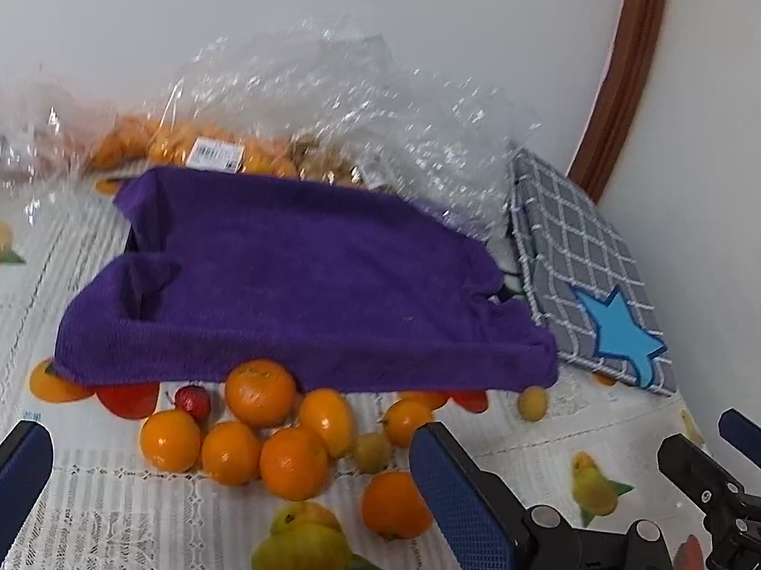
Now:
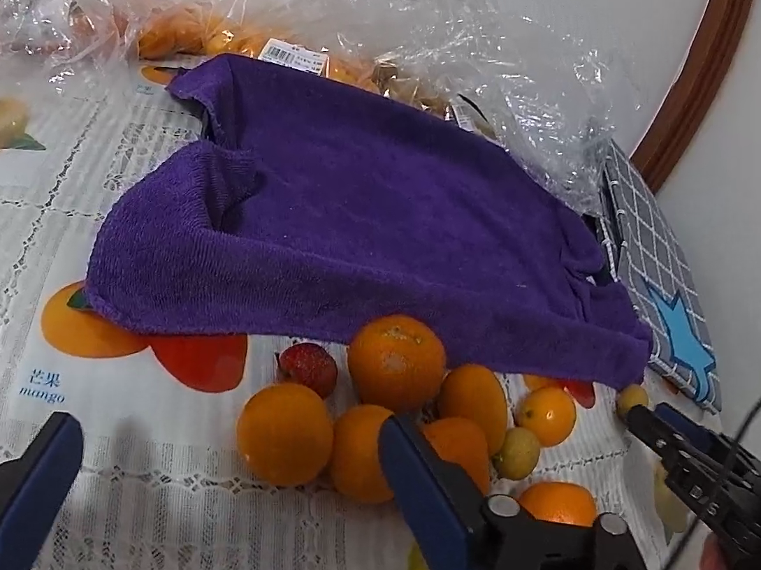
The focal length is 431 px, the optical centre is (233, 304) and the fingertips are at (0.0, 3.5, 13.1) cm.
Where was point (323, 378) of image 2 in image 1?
[201, 406]
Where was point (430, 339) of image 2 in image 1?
[279, 374]
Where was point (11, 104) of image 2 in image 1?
out of view
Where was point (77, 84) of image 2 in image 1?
[46, 206]
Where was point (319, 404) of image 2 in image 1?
[191, 423]
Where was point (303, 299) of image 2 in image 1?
[191, 356]
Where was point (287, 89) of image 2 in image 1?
[204, 189]
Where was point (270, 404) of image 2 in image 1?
[158, 424]
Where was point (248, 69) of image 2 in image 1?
[172, 178]
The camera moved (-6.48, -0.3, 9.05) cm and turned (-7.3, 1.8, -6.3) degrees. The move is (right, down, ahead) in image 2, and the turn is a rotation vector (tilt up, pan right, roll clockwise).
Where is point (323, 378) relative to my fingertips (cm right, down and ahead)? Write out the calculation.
Match in image 1: (201, 406)
Lens distortion: small
With the camera's turn undone = (201, 406) rotated by (7.3, -1.8, 6.3) degrees = (180, 345)
Parallax in x = 180 − 323 = -143 px
Pixels from centre = 180 − 233 = -53 px
Depth = (focal length × move right − pixels from centre × move ahead) ÷ parallax = (431 × (-6.48) − (-53) × 9.05) ÷ (-143) = (-2792.88 − (-479.65)) ÷ (-143) = -2313.23 ÷ (-143) = 16.2 cm
Right of the camera ≈ 3.5 cm
Down from the camera ≈ 2.9 cm
From the fingertips = (right, down, depth) − fingertips = (3.5, 2.9, 16.2) − (0.0, 3.5, 13.1) = (3.5, -0.6, 3.1) cm
Between the fingers? no
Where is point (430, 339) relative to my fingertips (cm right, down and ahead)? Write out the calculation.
Match in image 1: (279, 374)
Lens distortion: too large to triangulate
Depth ≈ 16.2 cm
Right of the camera ≈ 8.0 cm
Down from the camera ≈ 1.4 cm
From the fingertips = (right, down, depth) − fingertips = (8.0, 1.4, 16.2) − (0.0, 3.5, 13.1) = (8.0, -2.1, 3.1) cm
Between the fingers? no
